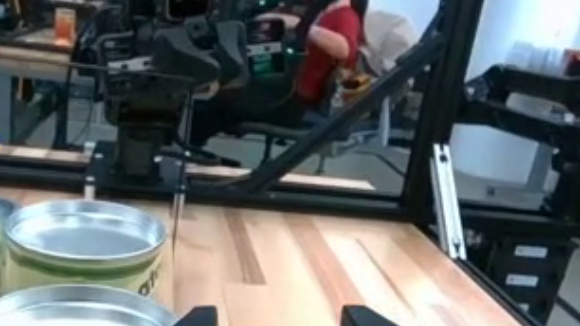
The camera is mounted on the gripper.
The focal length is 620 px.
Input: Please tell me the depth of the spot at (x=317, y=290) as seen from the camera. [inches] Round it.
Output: I'd estimate 22 inches.
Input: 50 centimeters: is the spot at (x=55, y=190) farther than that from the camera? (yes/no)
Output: yes
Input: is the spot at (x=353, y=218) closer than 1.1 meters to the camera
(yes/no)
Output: yes
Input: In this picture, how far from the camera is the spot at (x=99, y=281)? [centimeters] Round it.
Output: About 24 centimeters.
